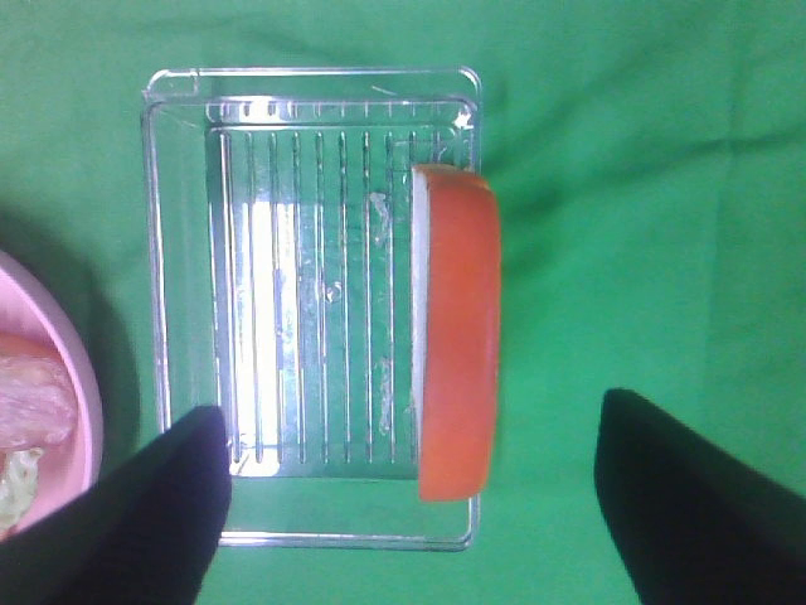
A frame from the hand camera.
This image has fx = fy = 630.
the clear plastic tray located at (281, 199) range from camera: 29.8cm
